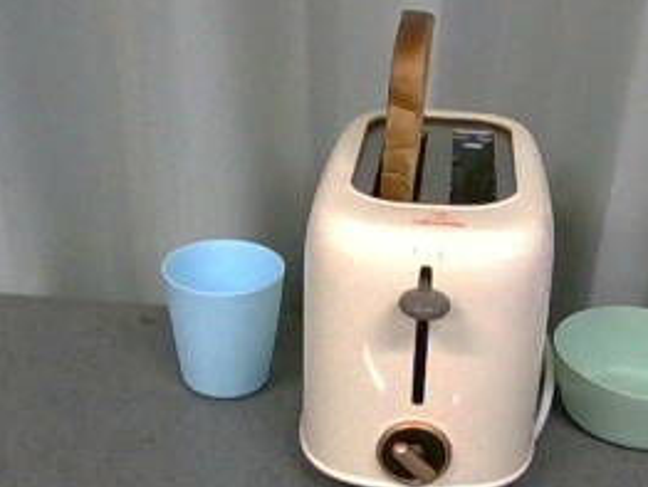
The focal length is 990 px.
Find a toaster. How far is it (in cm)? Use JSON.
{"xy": [429, 290], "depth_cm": 46.0}
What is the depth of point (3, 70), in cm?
66.6
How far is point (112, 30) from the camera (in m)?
0.665
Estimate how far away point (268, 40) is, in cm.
65.7
